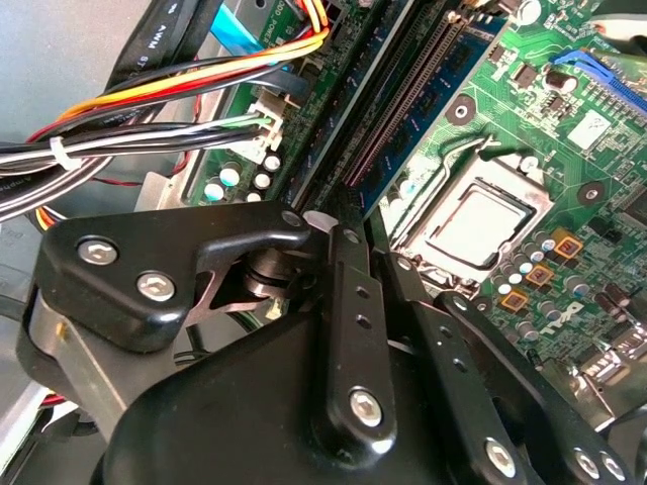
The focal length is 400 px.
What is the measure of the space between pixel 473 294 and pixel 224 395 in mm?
164

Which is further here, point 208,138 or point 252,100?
point 252,100

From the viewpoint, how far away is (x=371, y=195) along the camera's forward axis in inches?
6.12

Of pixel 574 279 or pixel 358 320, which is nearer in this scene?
pixel 358 320

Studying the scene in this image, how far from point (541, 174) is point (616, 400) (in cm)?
14.6

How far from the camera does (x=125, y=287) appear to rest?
0.069 metres

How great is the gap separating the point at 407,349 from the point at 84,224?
0.075 meters

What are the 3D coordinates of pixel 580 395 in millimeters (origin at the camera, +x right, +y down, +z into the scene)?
(151, 92, 232)

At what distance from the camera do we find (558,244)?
183 mm

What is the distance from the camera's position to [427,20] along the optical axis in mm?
137

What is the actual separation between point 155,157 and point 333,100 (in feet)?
0.284

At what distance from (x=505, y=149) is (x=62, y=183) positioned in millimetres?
161

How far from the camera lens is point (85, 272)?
68mm

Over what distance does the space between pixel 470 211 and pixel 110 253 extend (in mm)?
145

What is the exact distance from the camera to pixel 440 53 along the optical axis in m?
0.138

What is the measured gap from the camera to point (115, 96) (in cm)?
10.3

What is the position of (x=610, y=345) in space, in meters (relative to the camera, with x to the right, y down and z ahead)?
(0.164, 0.060, 0.225)

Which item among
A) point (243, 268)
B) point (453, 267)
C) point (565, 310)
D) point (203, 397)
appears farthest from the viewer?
point (565, 310)

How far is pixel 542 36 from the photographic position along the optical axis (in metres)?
0.143

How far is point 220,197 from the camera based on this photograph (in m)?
0.168

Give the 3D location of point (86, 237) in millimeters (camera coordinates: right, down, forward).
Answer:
(-44, 0, 75)

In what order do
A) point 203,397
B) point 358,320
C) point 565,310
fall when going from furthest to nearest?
1. point 565,310
2. point 358,320
3. point 203,397
